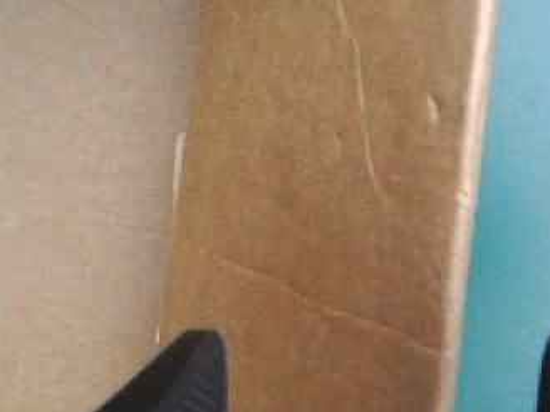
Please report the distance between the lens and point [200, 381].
Looks like 108 mm.
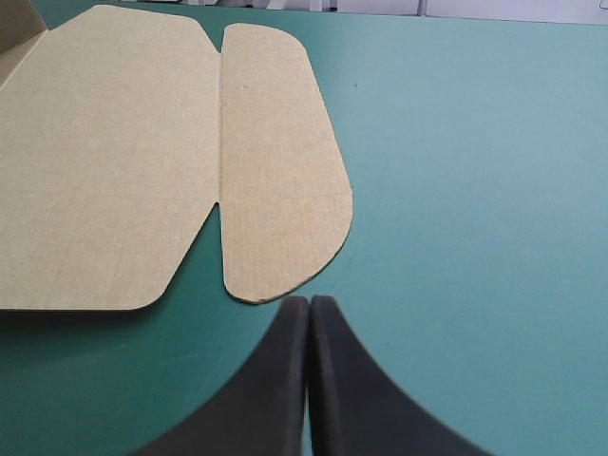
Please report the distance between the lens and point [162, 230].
Looks like 312 mm.
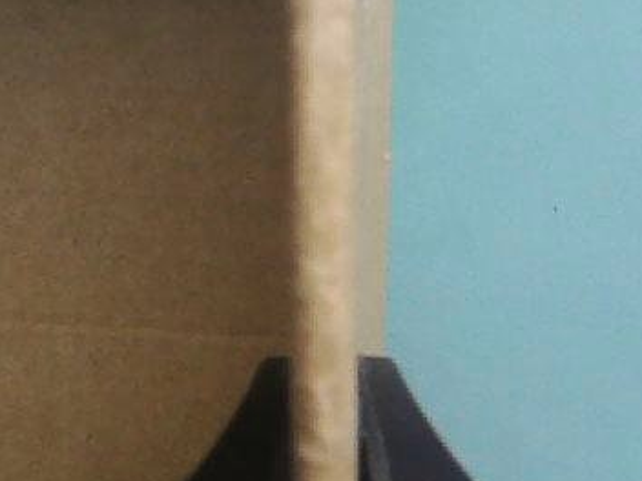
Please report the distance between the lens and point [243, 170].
Looks like 164 mm.
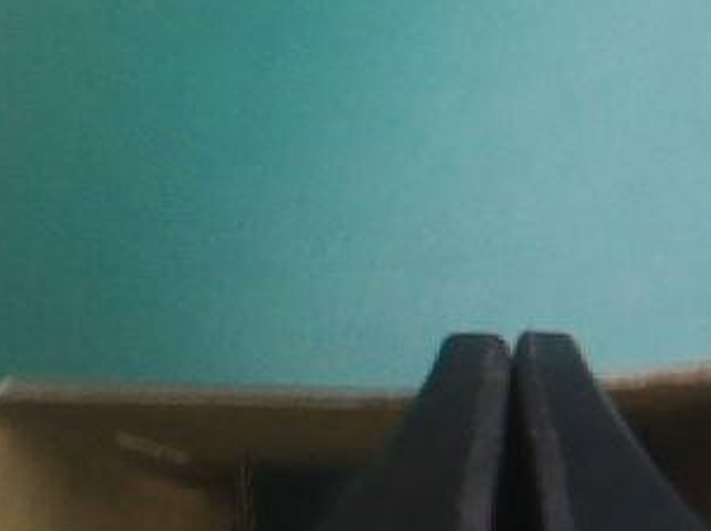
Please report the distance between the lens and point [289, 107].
Looks like 348 mm.
